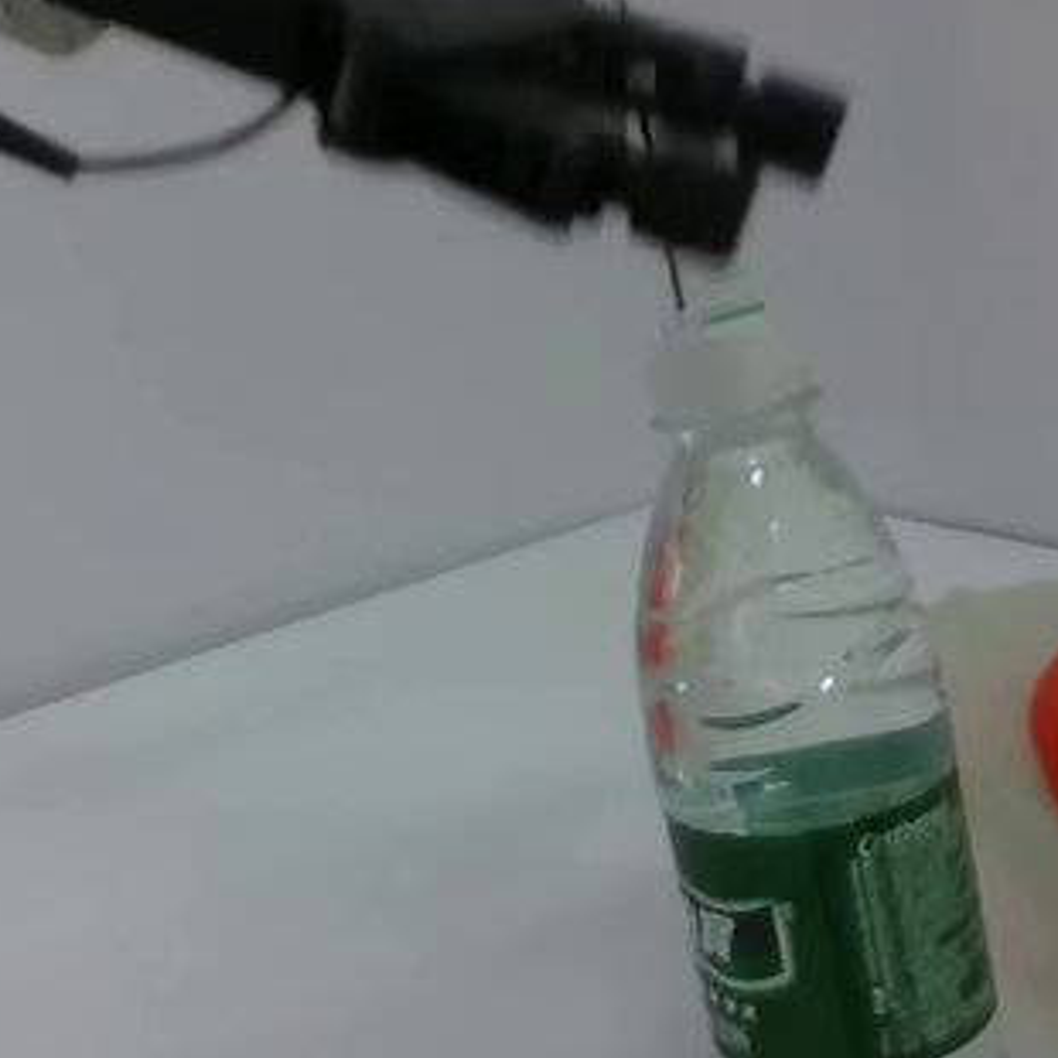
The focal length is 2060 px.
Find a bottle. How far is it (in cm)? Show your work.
Position in the image: (820, 827)
Edges: (652, 774), (947, 716)
Size in the image = √((947 − 652)² + (774 − 716)²) = 301 px
Real size ≈ 5.9 cm
Distance from the camera = focal length × real size / size in the image = 2060 × 5.9 / 301 = 40.4 cm
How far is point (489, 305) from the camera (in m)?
0.968
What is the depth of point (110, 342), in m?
0.904
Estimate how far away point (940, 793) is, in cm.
40.5
